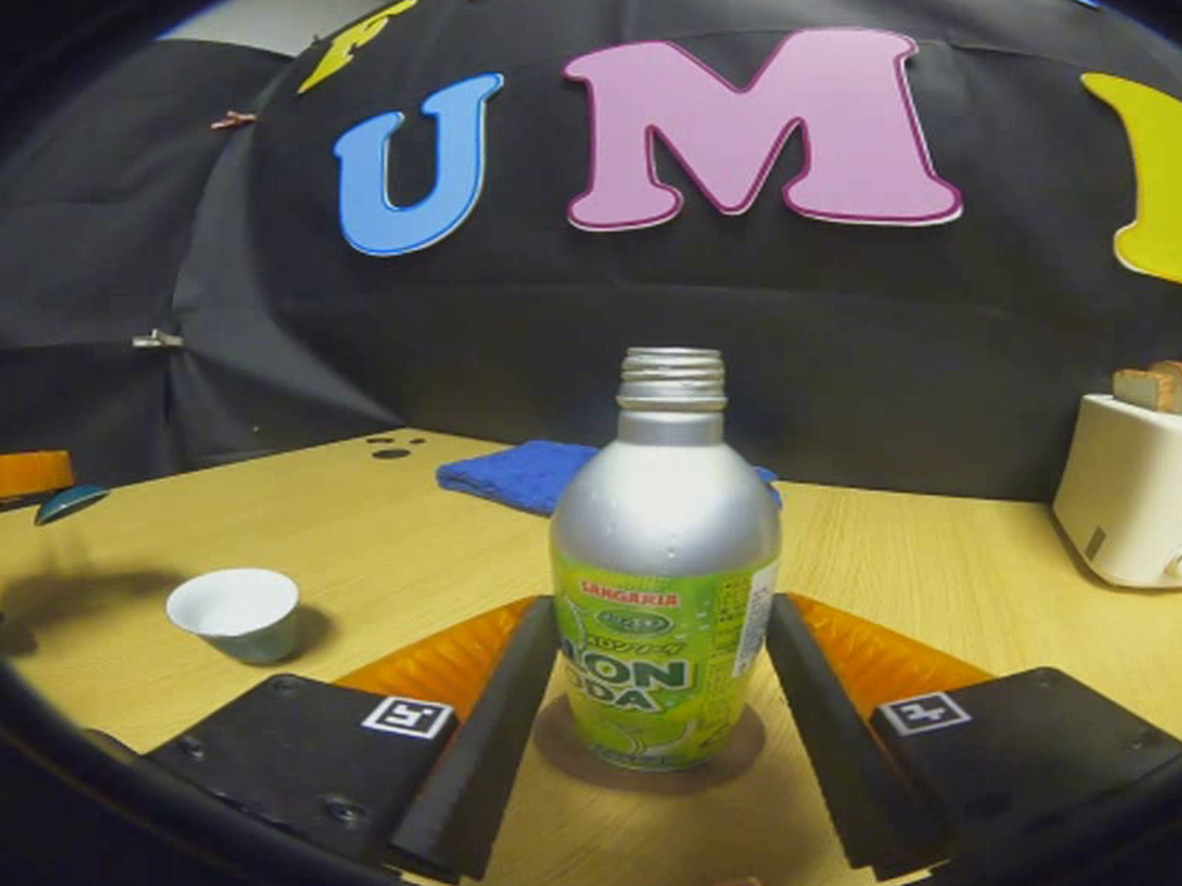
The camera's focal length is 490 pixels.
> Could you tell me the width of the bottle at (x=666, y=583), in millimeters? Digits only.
59
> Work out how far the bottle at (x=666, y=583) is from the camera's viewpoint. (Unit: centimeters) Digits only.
10.9
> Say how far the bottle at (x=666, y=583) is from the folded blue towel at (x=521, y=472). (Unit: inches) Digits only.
14.7
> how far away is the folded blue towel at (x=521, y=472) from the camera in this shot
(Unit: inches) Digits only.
18.0
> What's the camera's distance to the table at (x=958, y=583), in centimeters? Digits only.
27.5
